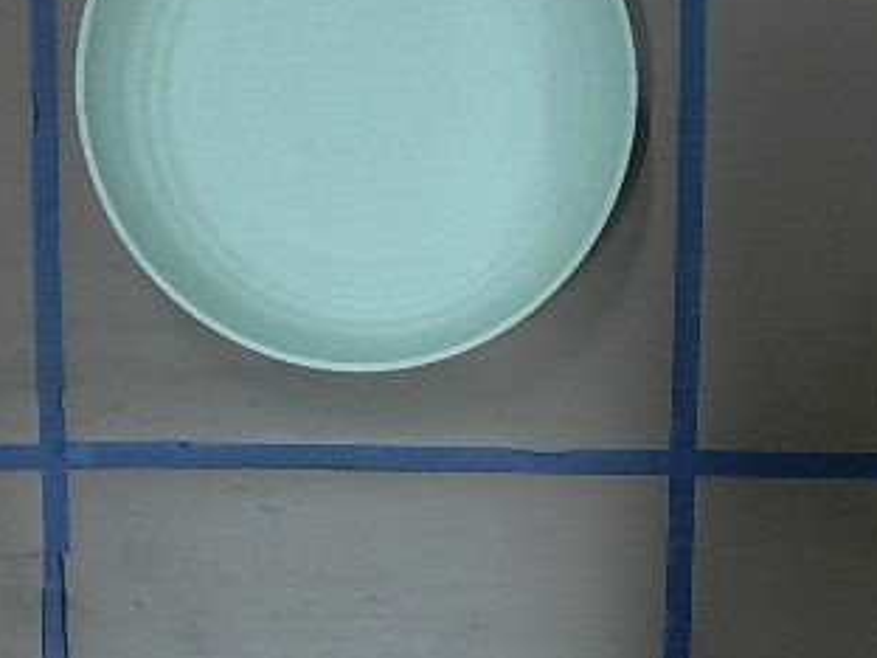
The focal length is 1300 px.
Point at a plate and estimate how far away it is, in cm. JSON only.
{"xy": [361, 54], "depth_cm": 48.5}
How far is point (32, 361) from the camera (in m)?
0.498
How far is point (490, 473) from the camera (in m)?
0.502
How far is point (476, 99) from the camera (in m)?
0.486
